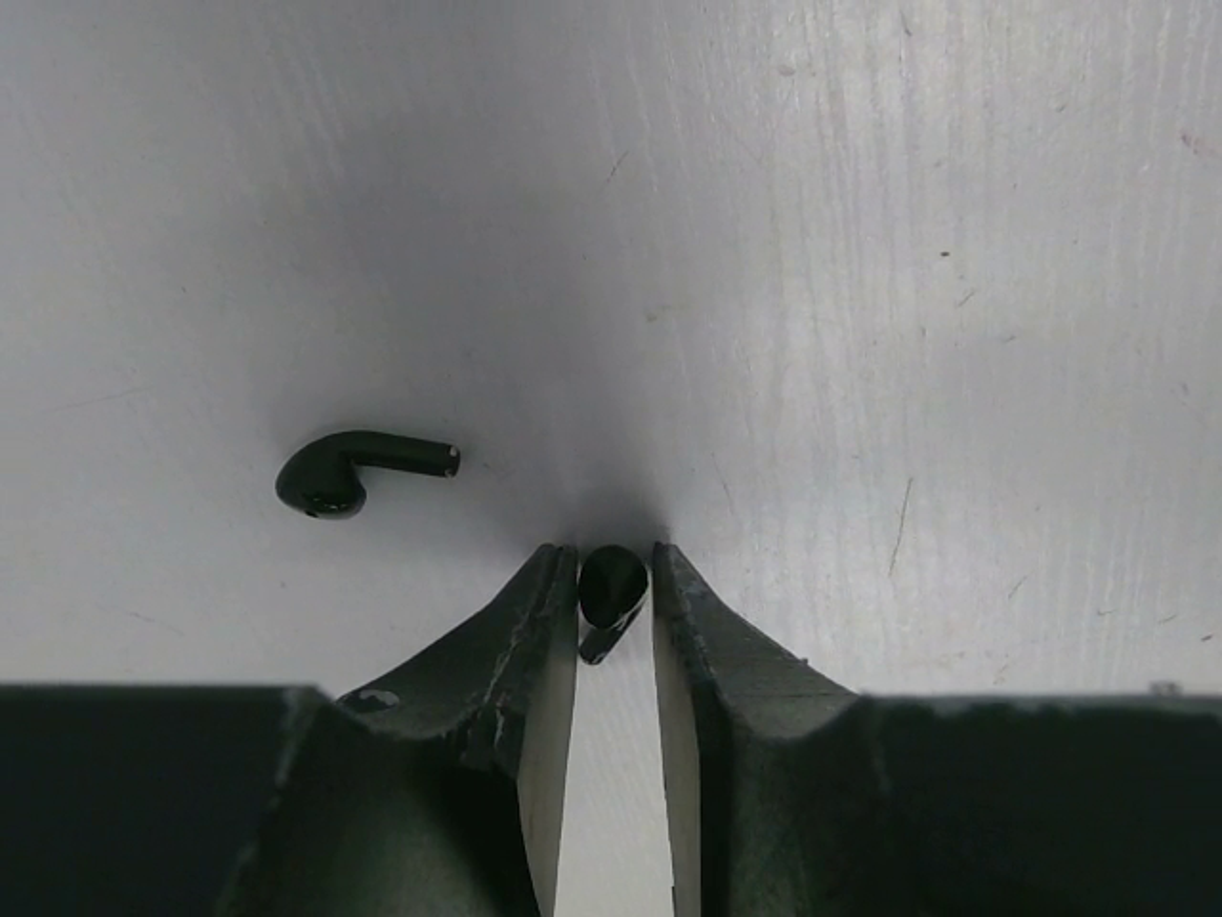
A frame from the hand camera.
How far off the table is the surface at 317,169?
0.0 inches

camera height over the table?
4.6 inches

